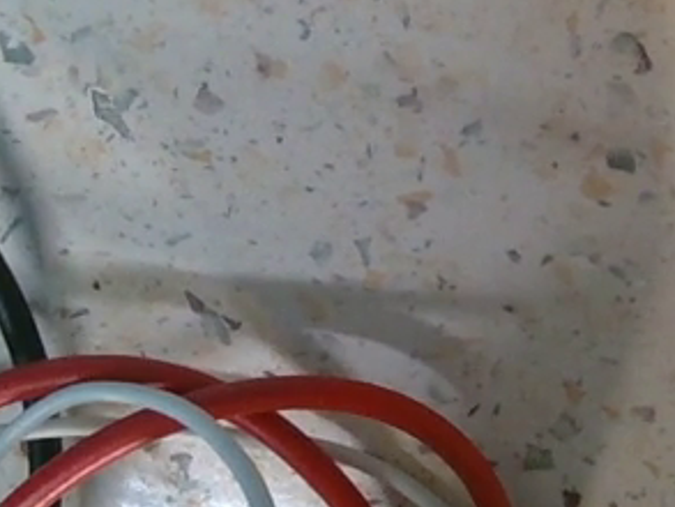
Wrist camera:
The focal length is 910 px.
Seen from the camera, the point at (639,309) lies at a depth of 87 millimeters.
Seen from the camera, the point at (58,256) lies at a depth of 102 millimeters.
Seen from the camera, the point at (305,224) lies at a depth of 94 millimeters.
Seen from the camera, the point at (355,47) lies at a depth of 91 millimeters.
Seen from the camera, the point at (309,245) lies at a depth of 95 millimeters.
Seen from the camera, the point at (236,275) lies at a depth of 97 millimeters.
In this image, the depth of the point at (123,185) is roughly 99 millimeters.
